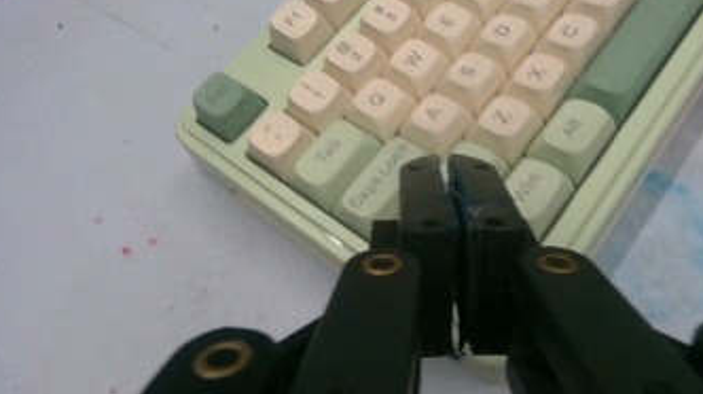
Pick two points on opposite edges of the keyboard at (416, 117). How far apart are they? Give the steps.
True size ≈ 16.6 cm
Opposite edges: (181, 117), (680, 117)
Size in the image = 680 - 181 = 499 px
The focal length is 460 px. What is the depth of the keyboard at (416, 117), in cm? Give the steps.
Distance = focal length × true size / size in the image = 460 × 16.6 / 499 = 15.3 cm
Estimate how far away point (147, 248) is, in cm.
17.9
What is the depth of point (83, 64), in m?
0.24
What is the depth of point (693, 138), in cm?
15.2
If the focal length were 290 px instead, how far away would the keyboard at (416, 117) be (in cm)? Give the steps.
Distance = focal length × true size / size in the image = 290 × 16.6 / 499 = 9.6 cm
